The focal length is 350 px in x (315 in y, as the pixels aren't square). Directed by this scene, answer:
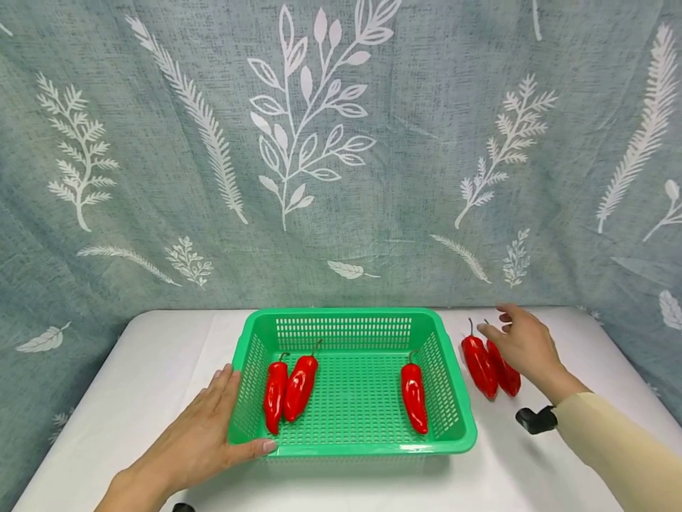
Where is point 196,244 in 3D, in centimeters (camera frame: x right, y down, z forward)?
(-26.2, -2.3, 64.3)

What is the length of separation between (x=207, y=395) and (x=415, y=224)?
1.416 feet

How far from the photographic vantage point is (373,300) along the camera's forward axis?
747mm

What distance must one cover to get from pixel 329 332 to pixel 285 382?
0.129m

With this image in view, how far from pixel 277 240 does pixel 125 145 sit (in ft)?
0.876

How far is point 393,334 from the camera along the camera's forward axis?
0.677 meters

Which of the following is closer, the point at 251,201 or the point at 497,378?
the point at 251,201

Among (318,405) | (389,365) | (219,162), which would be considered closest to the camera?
(219,162)

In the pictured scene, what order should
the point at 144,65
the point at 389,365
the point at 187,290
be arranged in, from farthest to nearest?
the point at 187,290, the point at 389,365, the point at 144,65

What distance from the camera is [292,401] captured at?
569 millimetres

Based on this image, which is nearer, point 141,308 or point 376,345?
point 376,345

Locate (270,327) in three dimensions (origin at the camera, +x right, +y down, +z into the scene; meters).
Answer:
(-0.128, 0.144, 0.646)

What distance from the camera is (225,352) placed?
0.687 metres

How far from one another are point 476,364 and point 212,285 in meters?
0.541

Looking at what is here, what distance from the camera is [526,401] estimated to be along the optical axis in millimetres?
596

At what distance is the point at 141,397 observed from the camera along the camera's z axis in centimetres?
61.4

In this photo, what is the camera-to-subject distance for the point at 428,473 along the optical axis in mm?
515

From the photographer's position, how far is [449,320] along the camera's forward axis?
0.752 metres

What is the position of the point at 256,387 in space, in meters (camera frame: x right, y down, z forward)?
(-0.139, 0.240, 0.584)

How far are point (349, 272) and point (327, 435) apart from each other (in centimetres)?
30.2

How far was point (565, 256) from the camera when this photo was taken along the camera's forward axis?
0.642 m

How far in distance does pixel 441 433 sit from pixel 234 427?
0.974 feet

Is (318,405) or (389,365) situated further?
(389,365)
